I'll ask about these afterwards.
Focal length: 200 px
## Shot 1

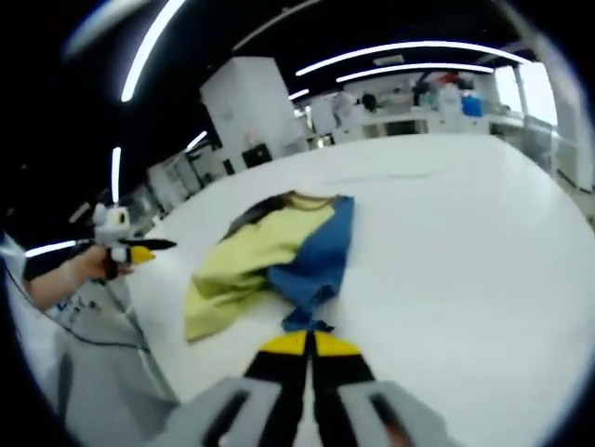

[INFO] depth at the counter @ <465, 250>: 7.6 inches
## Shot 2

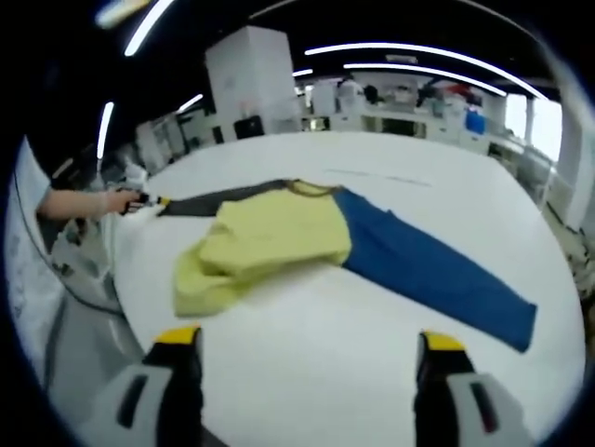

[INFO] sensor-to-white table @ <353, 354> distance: 6.6 inches
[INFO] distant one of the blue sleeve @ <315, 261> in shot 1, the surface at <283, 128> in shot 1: the surface at <283, 128> in shot 1
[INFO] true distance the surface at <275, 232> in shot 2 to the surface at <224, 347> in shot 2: 8.0 inches
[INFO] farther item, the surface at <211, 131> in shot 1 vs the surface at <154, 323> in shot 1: the surface at <211, 131> in shot 1
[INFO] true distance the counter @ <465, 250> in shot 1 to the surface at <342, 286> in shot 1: 6.8 inches
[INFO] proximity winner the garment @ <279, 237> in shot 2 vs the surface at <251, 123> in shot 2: the garment @ <279, 237> in shot 2
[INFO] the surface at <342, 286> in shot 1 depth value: 9.1 inches
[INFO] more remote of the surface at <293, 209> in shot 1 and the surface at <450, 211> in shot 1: the surface at <293, 209> in shot 1
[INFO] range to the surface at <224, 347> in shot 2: 7.4 inches
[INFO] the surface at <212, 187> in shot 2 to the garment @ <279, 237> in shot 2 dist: 17.0 inches
